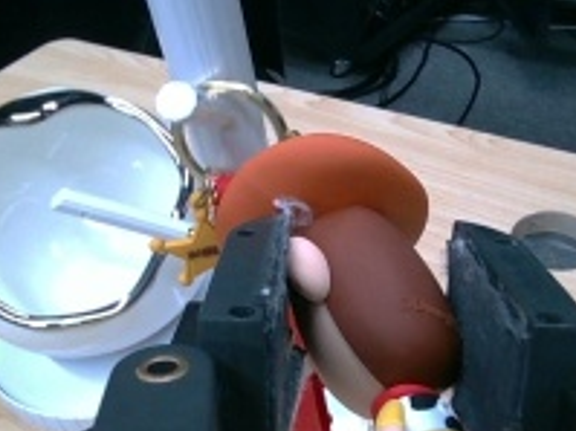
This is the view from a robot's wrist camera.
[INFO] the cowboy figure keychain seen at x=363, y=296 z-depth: 9.6 centimetres
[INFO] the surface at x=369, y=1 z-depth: 163.6 centimetres
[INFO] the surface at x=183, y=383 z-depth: 6.7 centimetres
